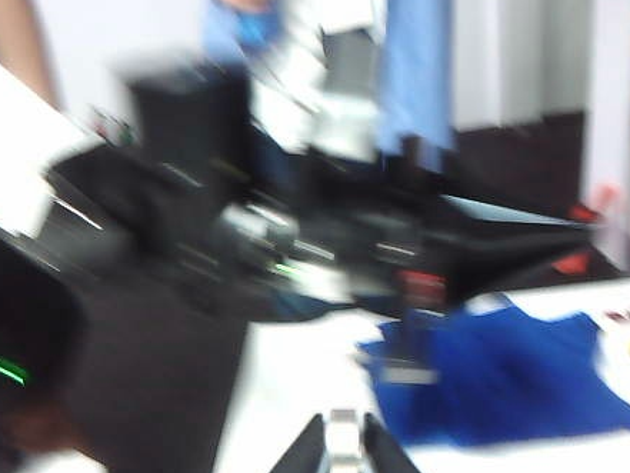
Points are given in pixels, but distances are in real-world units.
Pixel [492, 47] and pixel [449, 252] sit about 3289 millimeters from each other.
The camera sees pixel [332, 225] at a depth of 277 millimeters.
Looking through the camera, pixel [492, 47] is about 3316 millimeters away.
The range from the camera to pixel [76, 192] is 296 millimeters.
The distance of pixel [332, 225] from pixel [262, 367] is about 395 millimeters.
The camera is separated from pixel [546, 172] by 2783 millimeters.
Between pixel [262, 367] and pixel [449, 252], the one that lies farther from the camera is pixel [262, 367].
